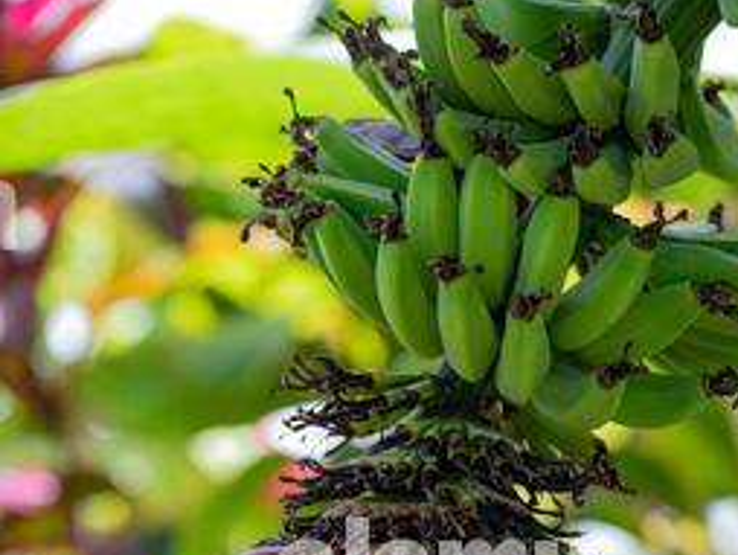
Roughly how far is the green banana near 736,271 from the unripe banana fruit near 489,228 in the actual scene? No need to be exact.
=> 0.1 m
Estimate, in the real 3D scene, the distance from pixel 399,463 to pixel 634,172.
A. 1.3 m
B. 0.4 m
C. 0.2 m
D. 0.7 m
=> C.
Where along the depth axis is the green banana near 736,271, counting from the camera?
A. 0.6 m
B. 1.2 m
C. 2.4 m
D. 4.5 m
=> B.
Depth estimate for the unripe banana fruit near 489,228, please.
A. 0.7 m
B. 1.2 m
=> B.
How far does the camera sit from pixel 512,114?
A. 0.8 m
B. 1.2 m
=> B.
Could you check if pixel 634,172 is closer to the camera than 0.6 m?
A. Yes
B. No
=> B.
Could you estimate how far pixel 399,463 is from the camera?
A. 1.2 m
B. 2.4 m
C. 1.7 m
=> A.
